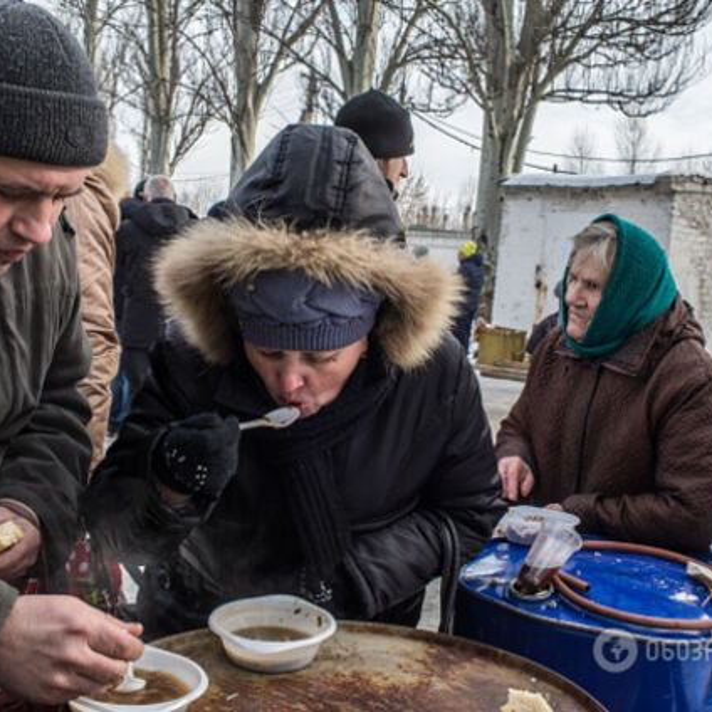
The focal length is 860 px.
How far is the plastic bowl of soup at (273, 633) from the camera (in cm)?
161.1
